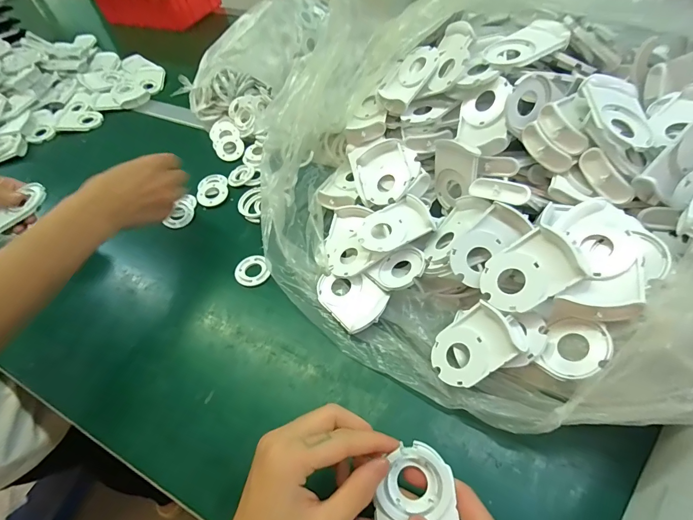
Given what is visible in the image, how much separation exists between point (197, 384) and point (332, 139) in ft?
1.289

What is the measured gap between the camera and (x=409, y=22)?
0.474 metres

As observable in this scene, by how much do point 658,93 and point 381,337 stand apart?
0.376m

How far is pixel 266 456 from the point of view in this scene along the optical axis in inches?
9.03

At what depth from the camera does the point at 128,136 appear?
73.0cm

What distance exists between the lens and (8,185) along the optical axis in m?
0.478

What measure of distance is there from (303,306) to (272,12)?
0.527m

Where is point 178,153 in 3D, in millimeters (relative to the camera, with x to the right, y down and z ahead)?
(-363, -229, 789)

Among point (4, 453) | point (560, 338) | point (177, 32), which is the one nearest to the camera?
point (560, 338)

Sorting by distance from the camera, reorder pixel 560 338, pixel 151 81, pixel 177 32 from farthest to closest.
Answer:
pixel 177 32 → pixel 151 81 → pixel 560 338

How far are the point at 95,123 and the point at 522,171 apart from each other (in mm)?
771

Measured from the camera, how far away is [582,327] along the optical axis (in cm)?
29.8

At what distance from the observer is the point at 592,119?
32.5 cm

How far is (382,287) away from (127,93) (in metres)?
0.715

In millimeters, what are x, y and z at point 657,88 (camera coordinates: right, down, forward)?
(315, -174, 371)

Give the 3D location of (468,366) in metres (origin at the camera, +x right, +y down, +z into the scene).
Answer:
(0.108, 0.095, 0.326)

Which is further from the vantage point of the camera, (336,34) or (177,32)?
(177,32)

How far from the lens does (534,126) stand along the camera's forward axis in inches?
14.00

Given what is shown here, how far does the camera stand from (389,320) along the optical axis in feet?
1.282

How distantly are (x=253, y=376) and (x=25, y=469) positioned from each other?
343mm

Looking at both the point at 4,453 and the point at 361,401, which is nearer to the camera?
the point at 361,401

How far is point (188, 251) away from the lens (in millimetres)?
493
